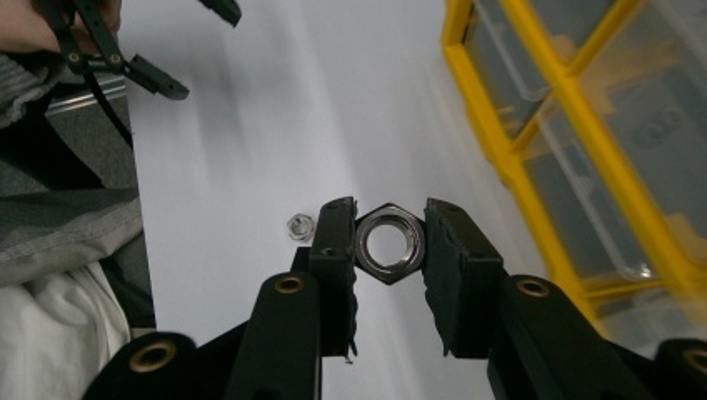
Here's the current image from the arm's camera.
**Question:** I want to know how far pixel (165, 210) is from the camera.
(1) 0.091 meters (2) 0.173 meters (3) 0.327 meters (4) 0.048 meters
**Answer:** (3)

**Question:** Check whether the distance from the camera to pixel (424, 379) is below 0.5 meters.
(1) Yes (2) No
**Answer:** (1)

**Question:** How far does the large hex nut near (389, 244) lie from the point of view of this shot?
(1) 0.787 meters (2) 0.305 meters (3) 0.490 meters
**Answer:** (2)

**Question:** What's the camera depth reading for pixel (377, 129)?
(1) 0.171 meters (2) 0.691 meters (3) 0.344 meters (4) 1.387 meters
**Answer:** (3)

